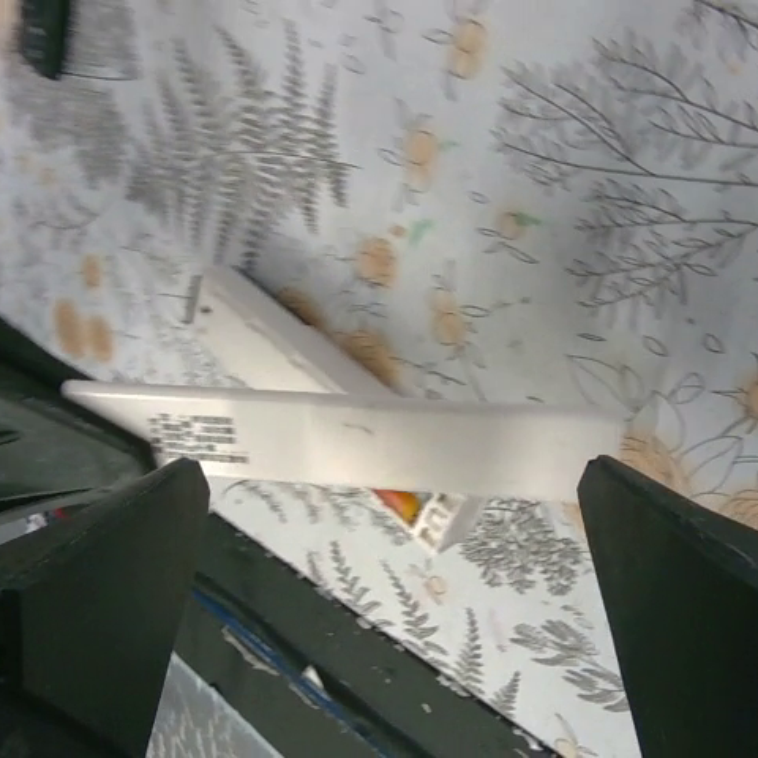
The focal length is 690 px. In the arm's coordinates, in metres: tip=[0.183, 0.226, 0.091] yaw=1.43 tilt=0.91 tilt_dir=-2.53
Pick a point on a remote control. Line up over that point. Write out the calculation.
Remote control: at (43, 35)
Where the gripper would land: (457, 442)
Error right in the picture ~ -0.292 m
Error up in the picture ~ 0.141 m
Picture right, in the arm's axes = (cos(yaw), sin(yaw)) = (cos(1.43), sin(1.43)) = (0.140, 0.990)
Picture up, in the arm's axes = (-sin(yaw), cos(yaw)) = (-0.990, 0.140)
Move = error right * picture right + error up * picture up = -0.292 * (0.140, 0.990) + 0.141 * (-0.990, 0.140) = (-0.180, -0.269) m
Target = tip + move = (0.183, 0.226) + (-0.180, -0.269) = (0.003, -0.043) m
Length of the move = sqrt((-0.180)**2 + (-0.269)**2) = 0.324 m
Lined up already (within 0.02 m)? 0.324 >= 0.02, so no
